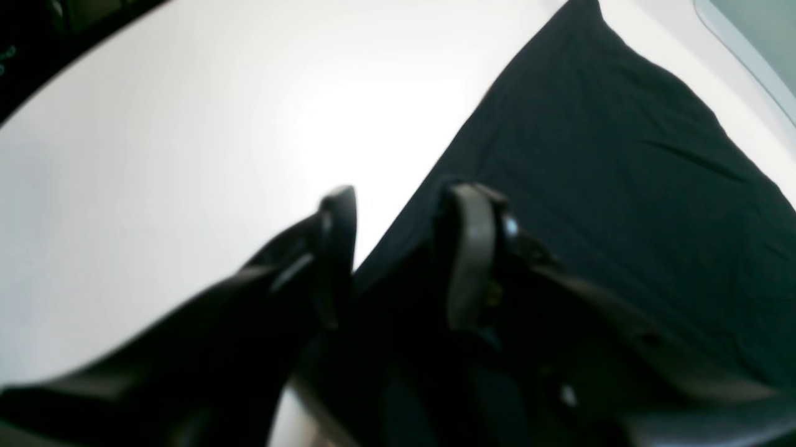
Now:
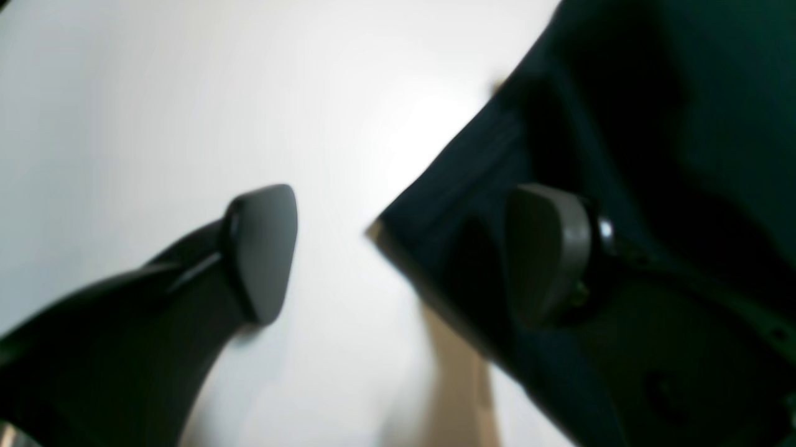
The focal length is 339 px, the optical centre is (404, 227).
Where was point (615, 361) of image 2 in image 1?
on the gripper
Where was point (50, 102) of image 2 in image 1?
out of view
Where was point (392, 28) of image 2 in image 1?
[298, 190]
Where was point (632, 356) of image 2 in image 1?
on the gripper
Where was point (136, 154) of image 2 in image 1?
[63, 313]
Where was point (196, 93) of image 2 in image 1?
[123, 255]
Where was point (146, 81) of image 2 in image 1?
[79, 247]
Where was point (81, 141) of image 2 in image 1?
[14, 304]
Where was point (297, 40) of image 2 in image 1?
[216, 204]
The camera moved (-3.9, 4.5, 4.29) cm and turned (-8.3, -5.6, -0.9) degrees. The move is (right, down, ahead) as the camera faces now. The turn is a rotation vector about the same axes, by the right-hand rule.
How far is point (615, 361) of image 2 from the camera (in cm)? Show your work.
Same point in image 1: it moves with the camera, so can't triangulate
Depth ≈ 6.8 cm
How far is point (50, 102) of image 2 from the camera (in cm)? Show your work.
Same point in image 1: out of view, so can't triangulate
Depth ≈ 13.6 cm
